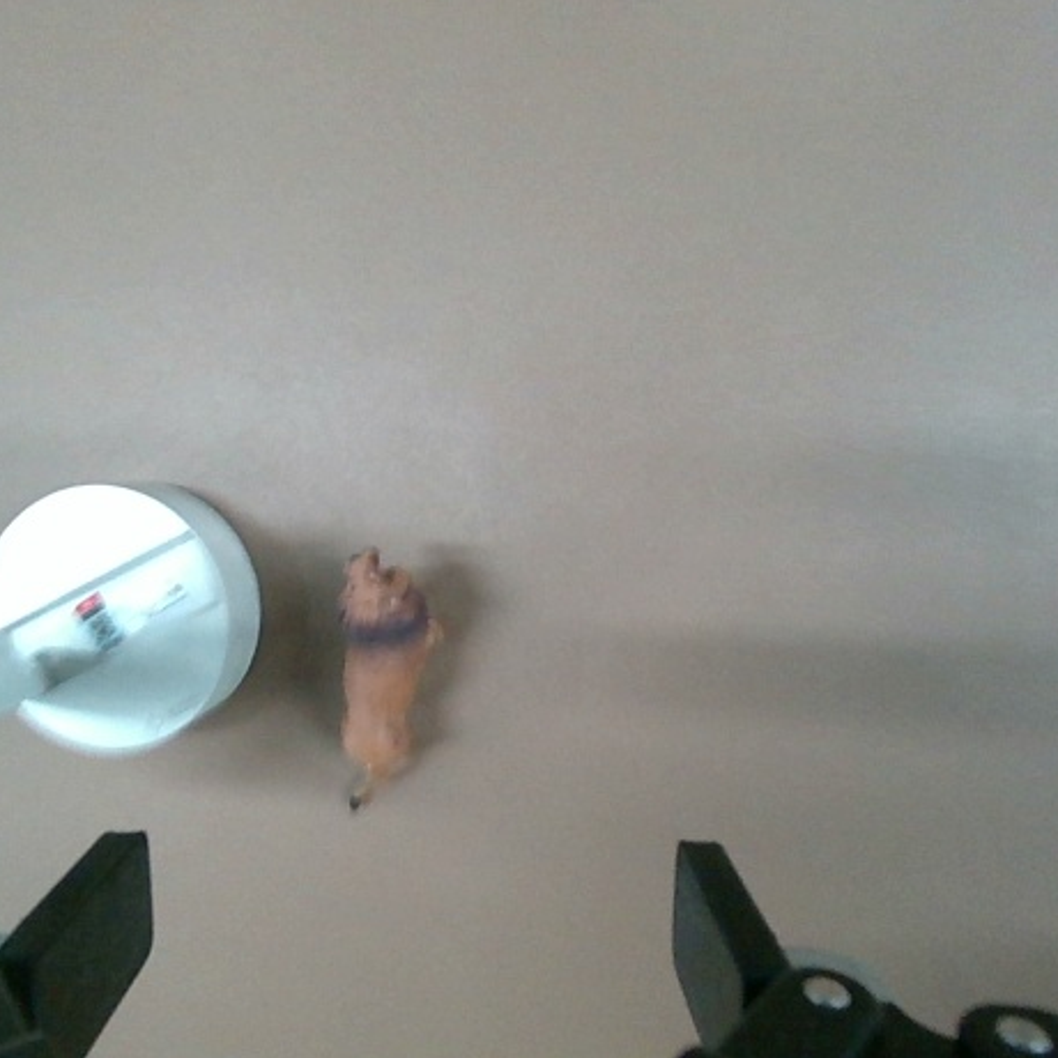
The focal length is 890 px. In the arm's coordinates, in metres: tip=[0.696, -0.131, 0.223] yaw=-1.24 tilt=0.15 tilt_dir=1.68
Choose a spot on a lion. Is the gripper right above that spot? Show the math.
Lion: at (382, 675)
Going straight down, the gripper lands at: (525, 666)
Offset right in the image ≈ -0.051 m
Offset up in the image ≈ 0.007 m
Image right, in the arm's axes = (cos(yaw), sin(yaw)) = (cos(-1.24), sin(-1.24)) = (0.325, -0.946)
Image up, in the arm's axes = (-sin(yaw), cos(yaw)) = (0.946, 0.325)
Move = offset right × image right + offset up × image up = -0.051 × (0.325, -0.946) + 0.007 × (0.946, 0.325) = (-0.010, 0.051) m
Target = tip + move = (0.696, -0.131) + (-0.010, 0.051) = (0.686, -0.080) m
Distance to move = √((-0.010)² + 0.051²) = 0.052 m
Lined up (within 0.02 m)? 0.052 ≥ 0.02, so no
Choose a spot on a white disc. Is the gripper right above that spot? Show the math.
White disc: at (123, 622)
Going straight down, the gripper lands at: (525, 666)
Offset right in the image ≈ -0.167 m
Offset up in the image ≈ 0.025 m
Image right, in the arm's axes = (cos(yaw), sin(yaw)) = (cos(-1.24), sin(-1.24)) = (0.325, -0.946)
Image up, in the arm's axes = (-sin(yaw), cos(yaw)) = (0.946, 0.325)
Move = offset right × image right + offset up × image up = -0.167 × (0.325, -0.946) + 0.025 × (0.946, 0.325) = (-0.031, 0.166) m
Target = tip + move = (0.696, -0.131) + (-0.031, 0.166) = (0.665, 0.035) m
Distance to move = √((-0.031)² + 0.166²) = 0.169 m
Lined up (within 0.02 m)? 0.169 ≥ 0.02, so no
